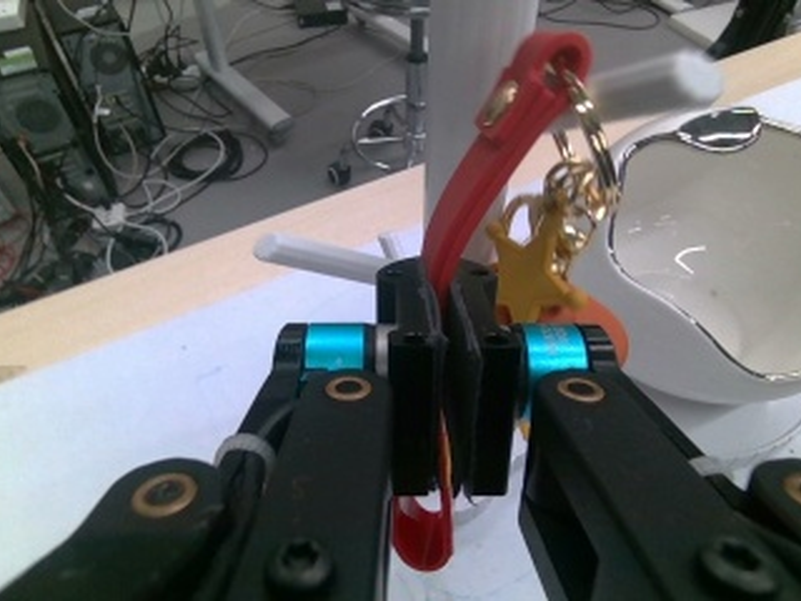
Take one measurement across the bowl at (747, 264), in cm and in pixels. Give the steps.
Physical span ≈ 13.3 cm
Edge pixels: (691, 399), (790, 125)
Span in the image = √((790 - 691)² + (399 - 125)²) = 291 px
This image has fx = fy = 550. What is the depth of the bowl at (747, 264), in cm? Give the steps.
Depth = focal length × physical span / span in the image = 550 × 13.3 / 291 = 25.1 cm
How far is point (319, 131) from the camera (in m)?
1.55
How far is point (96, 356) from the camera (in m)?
0.30
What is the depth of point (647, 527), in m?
0.05
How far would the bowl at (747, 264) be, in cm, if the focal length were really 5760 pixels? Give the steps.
Depth = focal length × physical span / span in the image = 5760 × 13.3 / 291 = 263.3 cm
